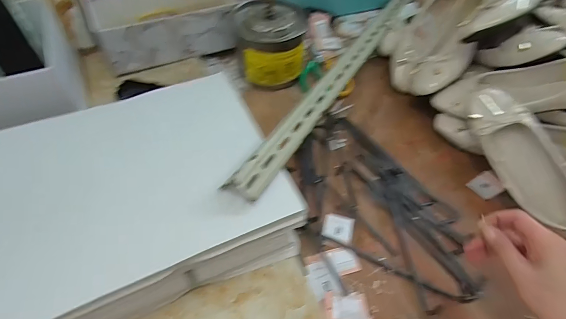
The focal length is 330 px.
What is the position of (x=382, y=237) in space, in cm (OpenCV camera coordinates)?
(14.3, 11.2, 47.4)

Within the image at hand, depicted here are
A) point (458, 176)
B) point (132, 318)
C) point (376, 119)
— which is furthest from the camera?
point (376, 119)

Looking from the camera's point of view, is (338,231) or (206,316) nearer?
(206,316)

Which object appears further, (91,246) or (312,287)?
(91,246)

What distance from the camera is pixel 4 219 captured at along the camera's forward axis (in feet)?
2.005

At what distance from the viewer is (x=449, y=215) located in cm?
51.1

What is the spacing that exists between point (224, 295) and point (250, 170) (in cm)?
16.1

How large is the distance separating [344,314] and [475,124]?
361 millimetres

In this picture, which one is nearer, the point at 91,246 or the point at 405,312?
the point at 405,312

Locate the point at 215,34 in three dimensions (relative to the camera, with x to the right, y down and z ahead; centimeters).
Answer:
(-12.7, -23.5, 64.4)

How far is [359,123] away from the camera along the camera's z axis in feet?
2.059

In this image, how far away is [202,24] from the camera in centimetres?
61.5

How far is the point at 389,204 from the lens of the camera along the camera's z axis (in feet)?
1.680

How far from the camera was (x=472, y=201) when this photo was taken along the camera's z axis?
52.2cm

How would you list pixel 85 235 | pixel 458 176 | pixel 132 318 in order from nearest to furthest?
pixel 132 318 → pixel 458 176 → pixel 85 235

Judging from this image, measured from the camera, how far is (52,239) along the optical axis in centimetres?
71.9

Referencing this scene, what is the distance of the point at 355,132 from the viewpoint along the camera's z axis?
60.3cm

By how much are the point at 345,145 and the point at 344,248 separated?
198 mm

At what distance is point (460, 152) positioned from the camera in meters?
0.585

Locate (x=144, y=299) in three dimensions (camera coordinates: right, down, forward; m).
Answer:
(-0.159, 0.161, 0.380)

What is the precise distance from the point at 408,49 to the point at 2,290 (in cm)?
93.6

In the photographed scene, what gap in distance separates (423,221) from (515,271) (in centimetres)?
18.1

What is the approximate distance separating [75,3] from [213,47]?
0.236 metres
